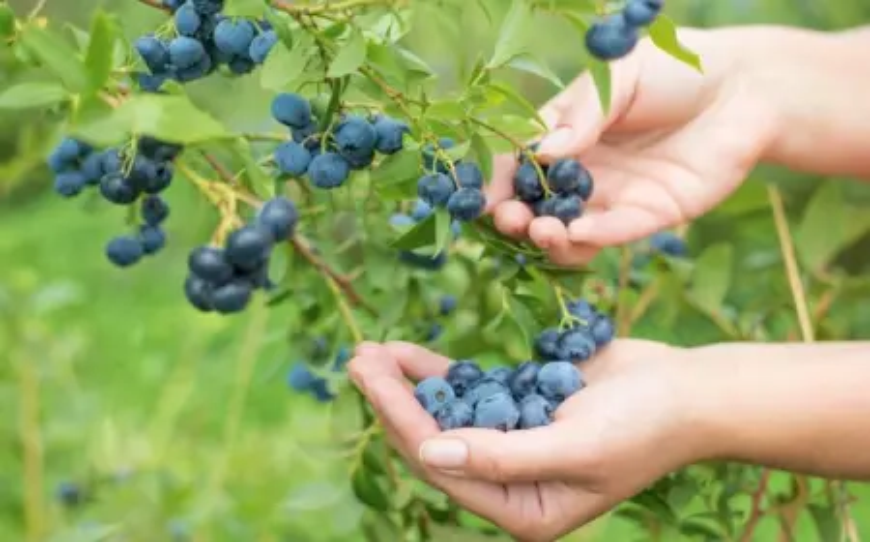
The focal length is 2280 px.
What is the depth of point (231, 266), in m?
0.92
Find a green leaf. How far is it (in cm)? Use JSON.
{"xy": [101, 49], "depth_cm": 80.2}
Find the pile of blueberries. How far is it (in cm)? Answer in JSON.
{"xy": [521, 382], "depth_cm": 97.9}
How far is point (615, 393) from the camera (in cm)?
98.1
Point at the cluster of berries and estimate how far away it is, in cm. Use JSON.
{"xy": [331, 144], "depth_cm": 92.6}
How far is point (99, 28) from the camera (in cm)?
79.2
